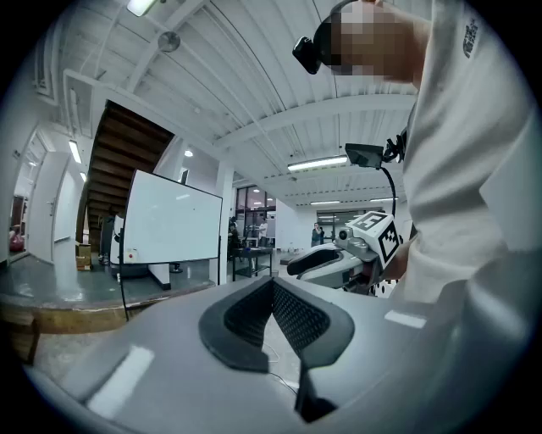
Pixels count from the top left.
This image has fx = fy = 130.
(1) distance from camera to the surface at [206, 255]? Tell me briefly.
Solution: Depth: 5.1 ft.
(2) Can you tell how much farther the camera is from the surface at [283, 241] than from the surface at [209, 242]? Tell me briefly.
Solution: Something like 10.0 ft.
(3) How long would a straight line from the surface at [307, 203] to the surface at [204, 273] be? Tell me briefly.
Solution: roughly 12.8 ft
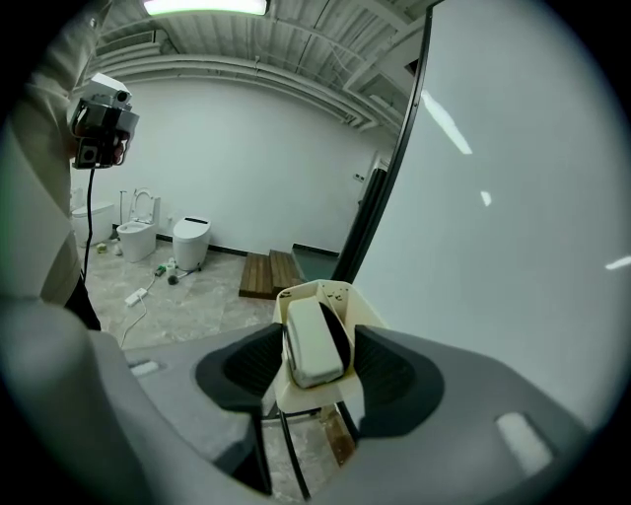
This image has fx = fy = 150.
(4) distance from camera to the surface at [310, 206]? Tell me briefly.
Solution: Depth: 7.6 ft.
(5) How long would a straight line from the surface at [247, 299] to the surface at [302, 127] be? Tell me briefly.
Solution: roughly 8.0 ft
